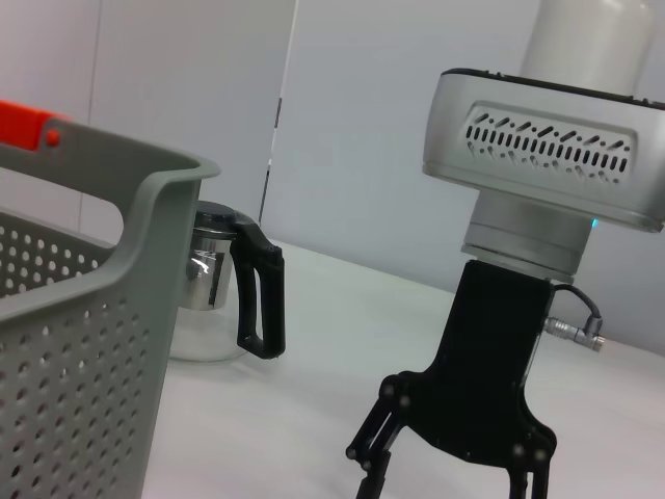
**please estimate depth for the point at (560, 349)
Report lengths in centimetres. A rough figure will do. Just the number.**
74

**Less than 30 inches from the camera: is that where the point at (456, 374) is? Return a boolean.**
true

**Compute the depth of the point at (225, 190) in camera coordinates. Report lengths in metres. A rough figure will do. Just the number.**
0.85

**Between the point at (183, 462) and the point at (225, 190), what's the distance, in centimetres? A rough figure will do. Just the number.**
50

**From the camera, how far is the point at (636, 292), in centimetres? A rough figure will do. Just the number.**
82

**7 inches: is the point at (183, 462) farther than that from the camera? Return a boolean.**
true

